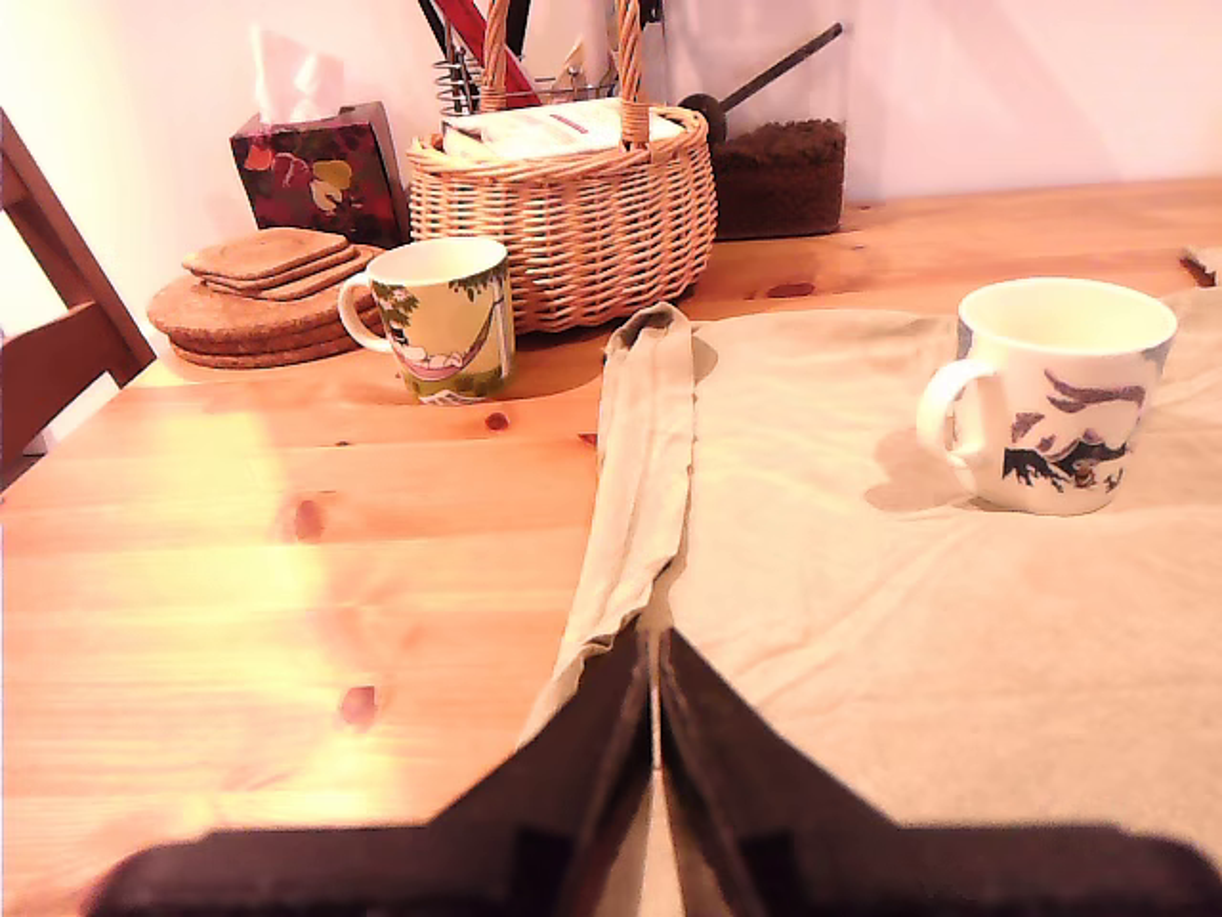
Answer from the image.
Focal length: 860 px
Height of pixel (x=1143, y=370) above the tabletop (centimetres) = 6.7
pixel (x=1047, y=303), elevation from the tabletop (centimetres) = 6.9
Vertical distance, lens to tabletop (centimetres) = 23.1
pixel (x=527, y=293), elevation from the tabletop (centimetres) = 3.7
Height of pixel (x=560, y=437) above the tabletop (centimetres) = 0.0
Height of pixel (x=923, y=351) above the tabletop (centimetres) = 1.9
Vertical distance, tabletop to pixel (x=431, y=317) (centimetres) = 6.2
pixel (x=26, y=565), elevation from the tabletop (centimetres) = 0.0
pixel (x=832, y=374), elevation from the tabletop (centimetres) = 1.8
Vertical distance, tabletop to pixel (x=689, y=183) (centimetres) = 8.1
